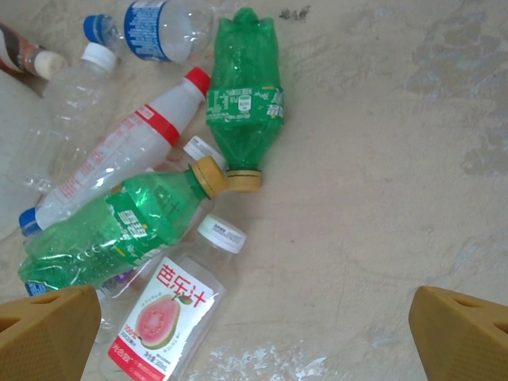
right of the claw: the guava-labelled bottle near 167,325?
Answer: no
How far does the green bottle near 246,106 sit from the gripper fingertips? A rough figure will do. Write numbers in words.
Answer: twenty centimetres
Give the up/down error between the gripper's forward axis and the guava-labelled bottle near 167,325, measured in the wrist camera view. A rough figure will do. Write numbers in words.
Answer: thirteen centimetres down
